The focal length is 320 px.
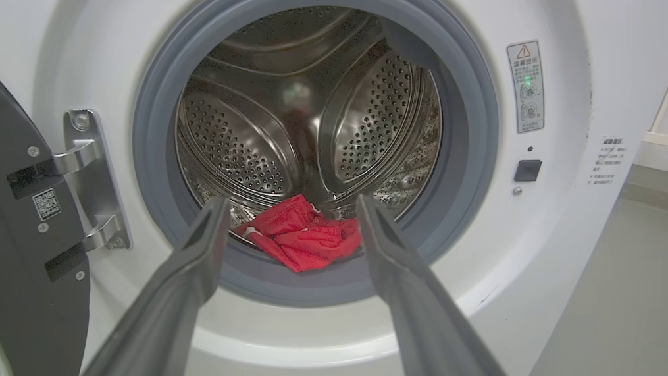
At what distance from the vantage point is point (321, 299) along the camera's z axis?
1.264 ft

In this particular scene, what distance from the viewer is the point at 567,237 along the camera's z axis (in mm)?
363

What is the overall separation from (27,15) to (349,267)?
1.277 ft

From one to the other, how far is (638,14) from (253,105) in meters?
0.558

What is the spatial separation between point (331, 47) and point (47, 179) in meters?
0.518

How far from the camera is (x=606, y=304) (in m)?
0.846

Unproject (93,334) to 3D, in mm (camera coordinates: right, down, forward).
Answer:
(-275, 169, 341)

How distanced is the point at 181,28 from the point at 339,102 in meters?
0.459

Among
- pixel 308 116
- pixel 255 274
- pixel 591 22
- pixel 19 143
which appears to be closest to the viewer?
pixel 19 143

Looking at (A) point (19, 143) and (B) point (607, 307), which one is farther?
(B) point (607, 307)

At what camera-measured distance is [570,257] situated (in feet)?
1.241

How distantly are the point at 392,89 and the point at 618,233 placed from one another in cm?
98.7

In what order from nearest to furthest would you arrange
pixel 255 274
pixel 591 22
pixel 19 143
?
pixel 19 143 < pixel 591 22 < pixel 255 274

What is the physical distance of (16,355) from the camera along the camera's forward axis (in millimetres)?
211

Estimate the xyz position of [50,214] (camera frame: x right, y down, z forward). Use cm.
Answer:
(-22.0, 2.1, 22.7)

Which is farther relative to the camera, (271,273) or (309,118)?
(309,118)

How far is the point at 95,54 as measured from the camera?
240mm

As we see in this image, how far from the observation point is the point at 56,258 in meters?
0.238

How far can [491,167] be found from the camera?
33.6cm

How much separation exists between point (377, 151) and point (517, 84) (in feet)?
1.471

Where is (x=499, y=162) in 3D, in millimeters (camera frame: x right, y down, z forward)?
(162, -25, 336)

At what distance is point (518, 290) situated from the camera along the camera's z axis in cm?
39.0

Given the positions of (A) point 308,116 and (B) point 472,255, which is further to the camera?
(A) point 308,116
